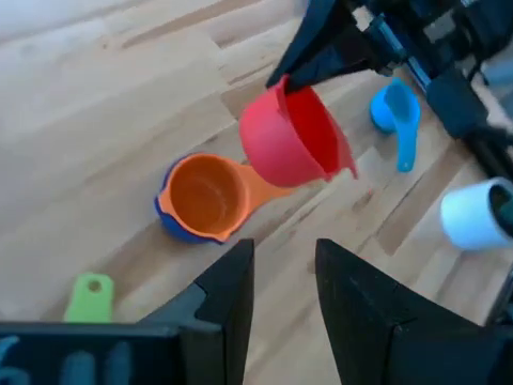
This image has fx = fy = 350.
The orange measuring cup at pixel (216, 190): which way does the red cup at pixel (296, 149) have to move to get there, right or left? Left
So to get the orange measuring cup at pixel (216, 190) to the red cup at pixel (296, 149), are we moving it closer to the camera or farther from the camera? Closer
